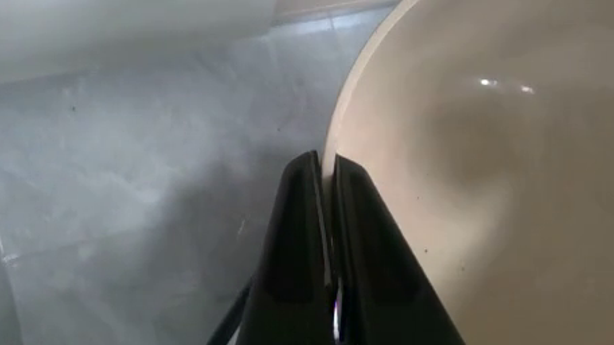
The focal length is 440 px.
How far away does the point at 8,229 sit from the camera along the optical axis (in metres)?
0.62

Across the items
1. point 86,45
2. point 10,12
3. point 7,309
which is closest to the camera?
point 10,12

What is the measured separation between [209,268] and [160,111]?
0.25 meters

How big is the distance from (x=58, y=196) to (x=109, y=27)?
31.7cm

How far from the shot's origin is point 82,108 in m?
0.64

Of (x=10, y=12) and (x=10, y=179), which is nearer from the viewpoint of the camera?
(x=10, y=12)

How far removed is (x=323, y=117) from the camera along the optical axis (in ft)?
2.33

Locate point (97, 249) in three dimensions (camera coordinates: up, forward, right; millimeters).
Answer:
(-117, 639, -315)

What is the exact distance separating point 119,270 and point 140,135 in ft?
0.68

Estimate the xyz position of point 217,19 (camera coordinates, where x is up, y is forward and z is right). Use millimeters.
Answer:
(167, 483, -98)

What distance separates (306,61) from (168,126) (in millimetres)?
239

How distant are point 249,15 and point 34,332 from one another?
0.55 meters

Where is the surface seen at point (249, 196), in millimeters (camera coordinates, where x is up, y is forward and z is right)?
(-38, 682, -90)

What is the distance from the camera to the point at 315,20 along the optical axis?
0.71 m

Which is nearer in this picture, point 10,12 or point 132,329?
point 10,12

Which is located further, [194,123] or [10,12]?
[194,123]

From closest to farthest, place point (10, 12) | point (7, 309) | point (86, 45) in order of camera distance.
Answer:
point (10, 12) → point (86, 45) → point (7, 309)

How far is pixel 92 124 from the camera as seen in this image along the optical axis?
643mm

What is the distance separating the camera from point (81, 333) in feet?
2.07

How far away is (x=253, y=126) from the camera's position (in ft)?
2.26

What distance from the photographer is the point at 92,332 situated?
0.63m

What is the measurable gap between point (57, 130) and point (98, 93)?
0.08 meters

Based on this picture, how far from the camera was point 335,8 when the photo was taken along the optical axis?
574mm
